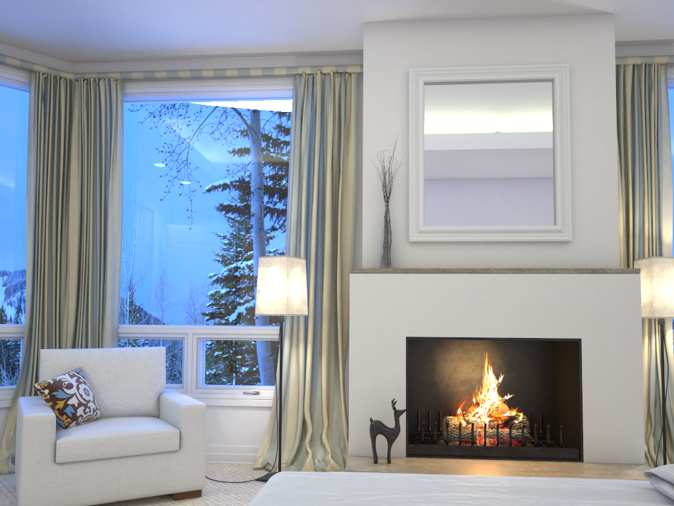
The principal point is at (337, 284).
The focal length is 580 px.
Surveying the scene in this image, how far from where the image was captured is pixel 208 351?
141 inches

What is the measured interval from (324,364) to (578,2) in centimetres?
236

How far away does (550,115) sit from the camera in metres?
3.08

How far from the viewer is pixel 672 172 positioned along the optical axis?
3.47 m

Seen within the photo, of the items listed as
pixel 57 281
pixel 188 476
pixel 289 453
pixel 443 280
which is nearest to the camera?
pixel 188 476

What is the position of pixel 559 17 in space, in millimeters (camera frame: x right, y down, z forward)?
(1194, -1428, 3122)

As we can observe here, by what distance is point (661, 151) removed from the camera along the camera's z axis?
132 inches

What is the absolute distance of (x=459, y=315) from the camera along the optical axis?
9.76 ft

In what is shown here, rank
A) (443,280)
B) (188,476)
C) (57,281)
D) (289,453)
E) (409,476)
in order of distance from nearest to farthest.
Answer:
(409,476), (188,476), (443,280), (289,453), (57,281)

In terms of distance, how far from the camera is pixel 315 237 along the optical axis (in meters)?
3.45

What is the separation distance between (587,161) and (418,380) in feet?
4.97

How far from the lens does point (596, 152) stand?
3.06m

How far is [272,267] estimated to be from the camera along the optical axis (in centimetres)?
314

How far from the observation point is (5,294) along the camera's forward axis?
138 inches

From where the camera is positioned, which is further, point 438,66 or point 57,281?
point 57,281

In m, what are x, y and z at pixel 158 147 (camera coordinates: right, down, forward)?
(-1.15, -0.88, 3.76)

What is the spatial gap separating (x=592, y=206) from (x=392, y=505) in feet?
8.01

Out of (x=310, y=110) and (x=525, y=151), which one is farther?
(x=310, y=110)

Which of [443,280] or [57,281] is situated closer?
[443,280]

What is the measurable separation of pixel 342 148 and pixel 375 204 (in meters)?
0.53

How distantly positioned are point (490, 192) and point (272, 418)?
180 cm

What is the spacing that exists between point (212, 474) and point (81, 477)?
2.73ft

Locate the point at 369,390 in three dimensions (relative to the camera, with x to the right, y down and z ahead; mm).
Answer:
(167, 544, 2991)
